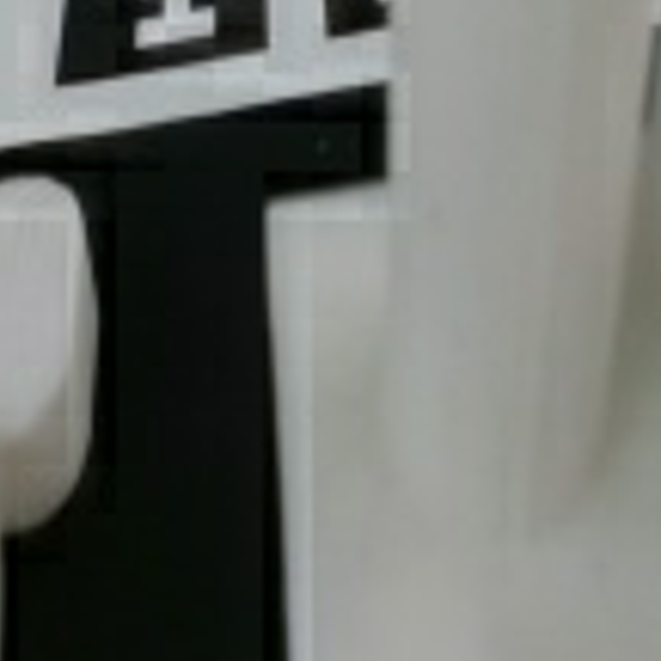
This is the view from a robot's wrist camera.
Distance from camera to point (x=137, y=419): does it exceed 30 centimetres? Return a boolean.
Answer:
false
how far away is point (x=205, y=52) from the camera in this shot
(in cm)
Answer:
Approximately 21.7 centimetres.
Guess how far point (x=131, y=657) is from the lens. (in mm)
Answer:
Roughly 149 millimetres.
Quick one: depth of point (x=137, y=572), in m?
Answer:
Around 0.156 metres.
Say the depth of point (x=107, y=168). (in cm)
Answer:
Looks like 20.2 centimetres.
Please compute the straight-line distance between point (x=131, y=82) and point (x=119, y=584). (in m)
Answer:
Estimated: 0.081 metres.
